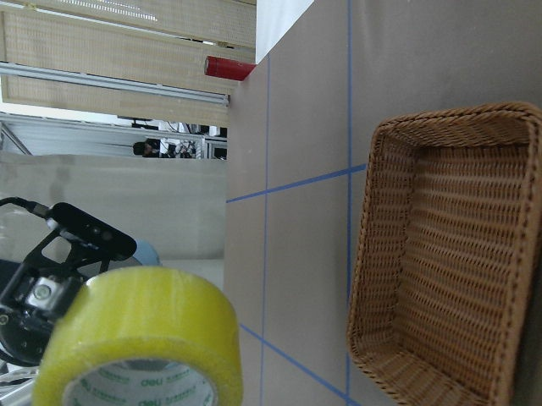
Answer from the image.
distance from camera to the spot at [17, 49]? [centimetres] 150.1
Report the depth value at the spot at [203, 238]. [centimetres] 183.2
Calculate the distance from the spot at [123, 45] to the spot at [203, 238]. [centimetres] 89.7
30 cm — is the spot at [403, 109] closer than that to the camera? no
I need to know which is nearer the camera, the spot at [326, 51] or the spot at [536, 266]. spot at [536, 266]
